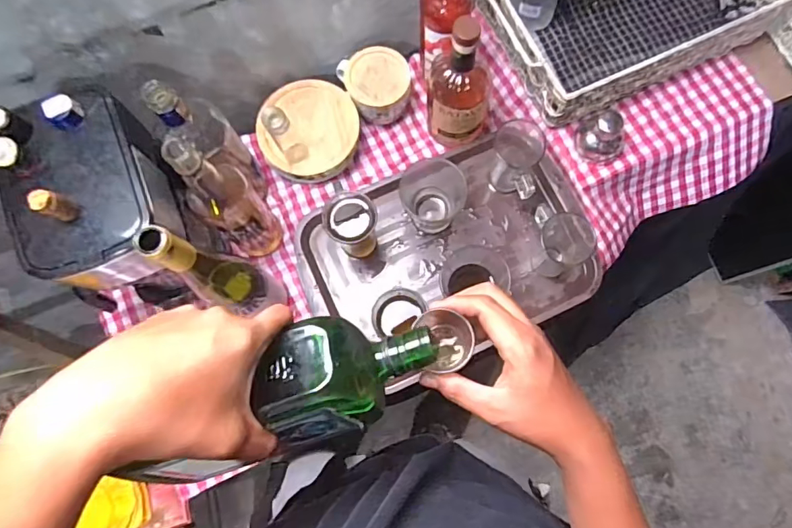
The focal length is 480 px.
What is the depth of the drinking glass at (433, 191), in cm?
72.2
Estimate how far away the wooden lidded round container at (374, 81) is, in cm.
74.8
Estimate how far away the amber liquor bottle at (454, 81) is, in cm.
67.4
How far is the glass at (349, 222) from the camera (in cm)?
68.5
